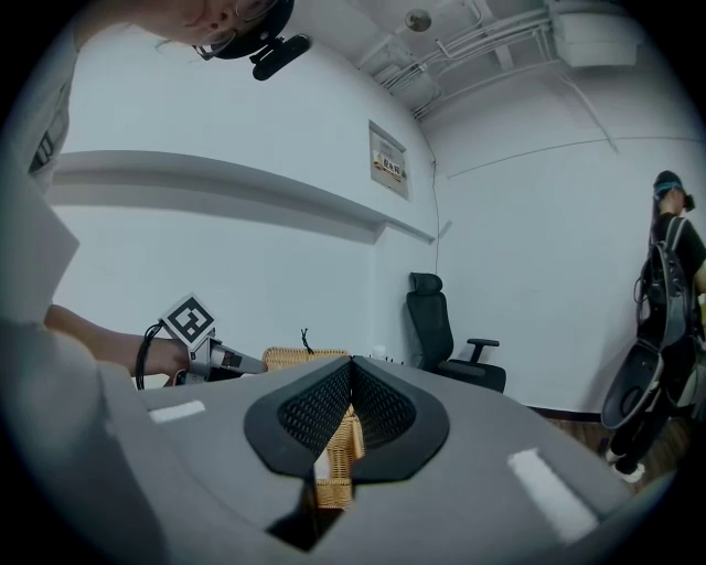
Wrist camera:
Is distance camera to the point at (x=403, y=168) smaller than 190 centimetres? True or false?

true

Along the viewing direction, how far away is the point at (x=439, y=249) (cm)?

about 141.0 centimetres

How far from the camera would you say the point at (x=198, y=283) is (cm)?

about 49.6 centimetres

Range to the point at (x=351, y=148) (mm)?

about 789 millimetres

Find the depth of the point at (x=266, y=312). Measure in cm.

about 66.5 centimetres

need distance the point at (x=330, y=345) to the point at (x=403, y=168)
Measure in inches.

about 54.2 inches

